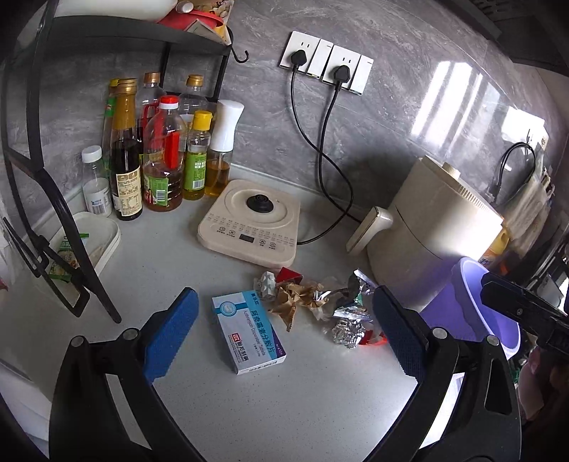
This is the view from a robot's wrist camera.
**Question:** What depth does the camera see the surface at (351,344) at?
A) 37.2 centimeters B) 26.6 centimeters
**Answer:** B

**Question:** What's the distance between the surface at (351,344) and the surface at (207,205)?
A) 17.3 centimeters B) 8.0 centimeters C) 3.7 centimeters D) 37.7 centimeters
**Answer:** D

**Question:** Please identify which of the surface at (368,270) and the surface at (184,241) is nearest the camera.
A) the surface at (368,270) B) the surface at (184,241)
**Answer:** B

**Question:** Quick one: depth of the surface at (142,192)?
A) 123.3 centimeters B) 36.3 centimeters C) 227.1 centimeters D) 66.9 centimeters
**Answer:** B

